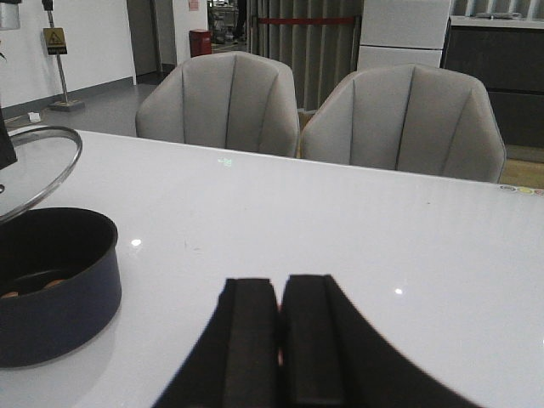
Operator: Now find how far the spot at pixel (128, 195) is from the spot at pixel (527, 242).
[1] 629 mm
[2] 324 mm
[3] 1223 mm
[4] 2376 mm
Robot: 1
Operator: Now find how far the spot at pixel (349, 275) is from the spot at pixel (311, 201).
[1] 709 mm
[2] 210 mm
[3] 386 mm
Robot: 2
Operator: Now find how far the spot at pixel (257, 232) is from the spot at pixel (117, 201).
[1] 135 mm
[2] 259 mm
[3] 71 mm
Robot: 2
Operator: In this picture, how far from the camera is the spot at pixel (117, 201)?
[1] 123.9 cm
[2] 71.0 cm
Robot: 2
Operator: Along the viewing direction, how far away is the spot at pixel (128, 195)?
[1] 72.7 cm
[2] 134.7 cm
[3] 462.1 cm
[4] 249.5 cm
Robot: 1
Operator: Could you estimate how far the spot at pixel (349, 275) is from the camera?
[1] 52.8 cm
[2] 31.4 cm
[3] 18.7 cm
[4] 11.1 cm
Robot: 1
